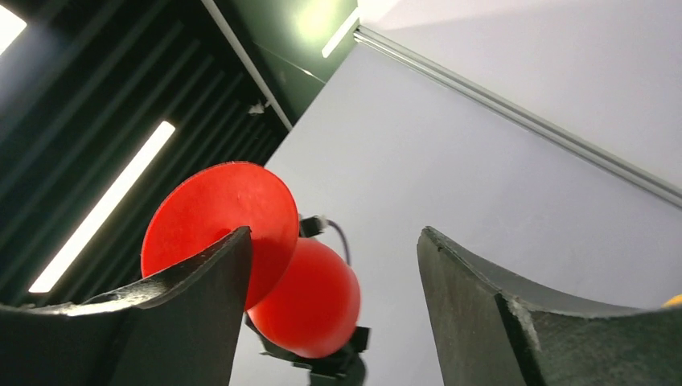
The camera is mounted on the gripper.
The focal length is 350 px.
distance from the surface at (101, 259) to the surface at (63, 33) is roughly 1.45 m
From where the picture was taken, the surface at (101, 259) is about 2.24 m away.
Measured from the camera, the surface at (63, 33) is 1.37 m away.
